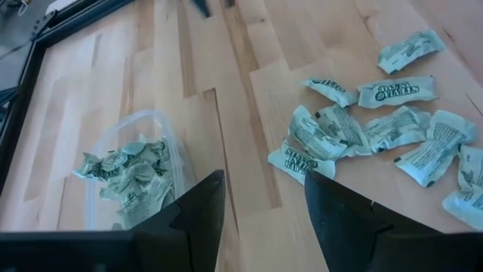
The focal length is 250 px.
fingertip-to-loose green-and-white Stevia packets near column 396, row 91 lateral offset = Right by 11.9 centimetres.
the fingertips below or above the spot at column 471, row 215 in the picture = Above.
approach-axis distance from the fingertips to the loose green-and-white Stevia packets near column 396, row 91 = 11.1 centimetres.
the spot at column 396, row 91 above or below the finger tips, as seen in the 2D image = Above.
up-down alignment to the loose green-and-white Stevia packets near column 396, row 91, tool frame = Up by 2.4 centimetres.
